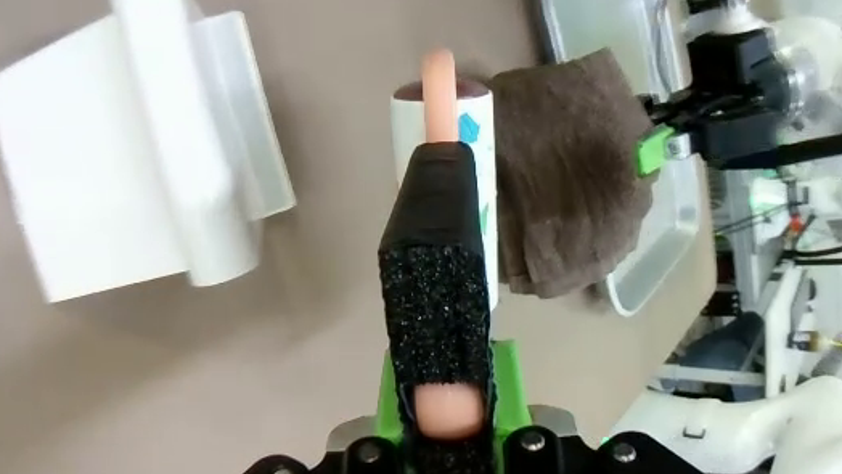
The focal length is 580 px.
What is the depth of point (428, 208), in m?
0.12
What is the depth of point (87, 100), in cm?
18.7
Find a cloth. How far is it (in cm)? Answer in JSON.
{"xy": [572, 121], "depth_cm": 33.7}
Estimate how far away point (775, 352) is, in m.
1.96
